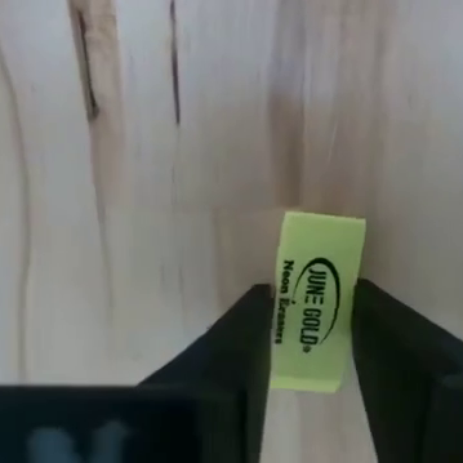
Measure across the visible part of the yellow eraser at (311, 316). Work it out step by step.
Physical size ≈ 4.4 cm
Endpoints: (302, 390), (324, 214)
Size in pixels = √((324 - 302)² + (390 - 214)²) = 177 px
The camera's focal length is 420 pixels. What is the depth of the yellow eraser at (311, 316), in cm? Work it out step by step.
Distance from the camera = focal length · physical size / size in pixels = 420 · 4.4 / 177 = 10.4 cm
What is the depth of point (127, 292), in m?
0.109
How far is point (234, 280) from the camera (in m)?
0.108
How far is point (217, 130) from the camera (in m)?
0.099
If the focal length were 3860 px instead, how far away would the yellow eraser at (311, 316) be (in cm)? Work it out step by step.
Distance from the camera = focal length · physical size / size in pixels = 3860 · 4.4 / 177 = 96.0 cm
